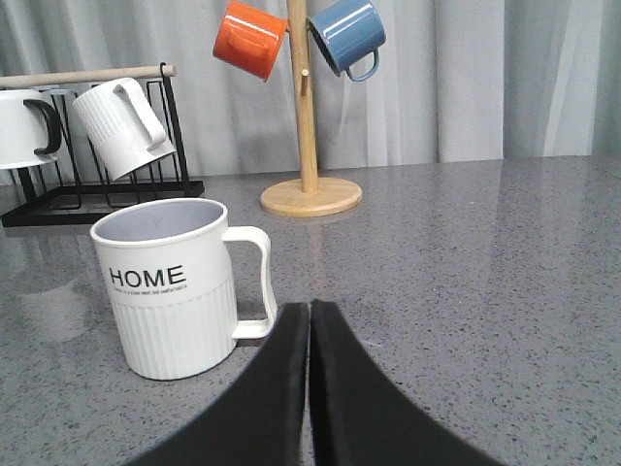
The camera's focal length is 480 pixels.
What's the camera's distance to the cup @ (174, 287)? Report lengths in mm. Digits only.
281
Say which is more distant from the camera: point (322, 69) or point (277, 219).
point (322, 69)
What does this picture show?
Several mugs are on a speckled grey surface, one standing upright and the others hanging on a wooden stand and a black rack.
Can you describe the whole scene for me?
A white mug with lettering on it stands on a dark grey speckled surface, with a dark gripper poking in from the bottom edge. Behind it, an orange mug and a blue mug hang from a post, while two white mugs hang on a black rack at the left. A pale, curtain-like backdrop fills the rear.
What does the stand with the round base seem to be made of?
It looks like it is made of light-coloured wood.
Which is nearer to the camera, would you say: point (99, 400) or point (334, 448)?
point (334, 448)
